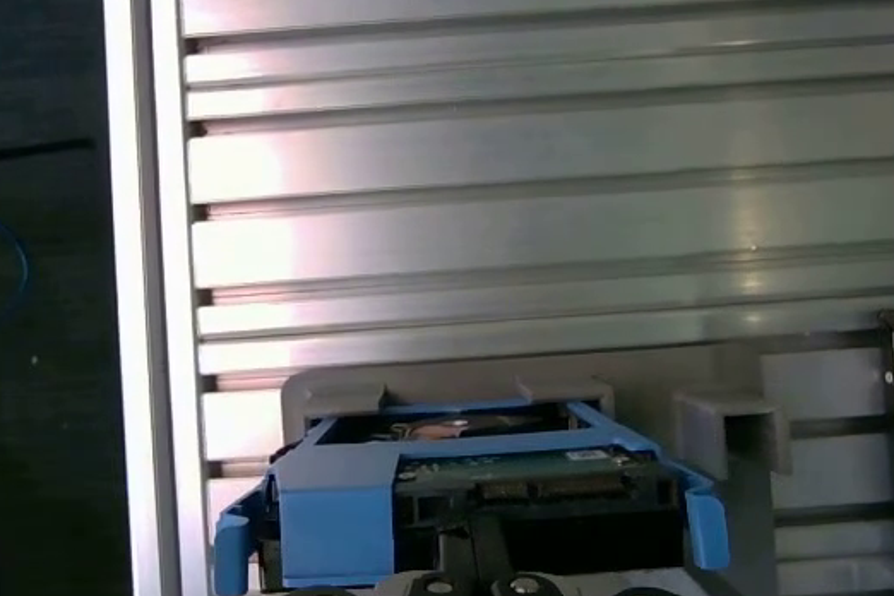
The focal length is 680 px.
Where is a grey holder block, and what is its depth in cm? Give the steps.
Pixel: (718, 420)
Endpoints: (677, 436), (789, 429)
Size in pixels = sqrt((789 - 677)**2 + (436 - 429)**2) = 112 px
Actual size ~ 4.5 cm
Distance from the camera = focal length * actual size / size in pixels = 680 * 4.5 / 112 = 27.3 cm
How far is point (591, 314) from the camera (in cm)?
31.4
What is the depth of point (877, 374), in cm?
31.0
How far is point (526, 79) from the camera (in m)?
0.317
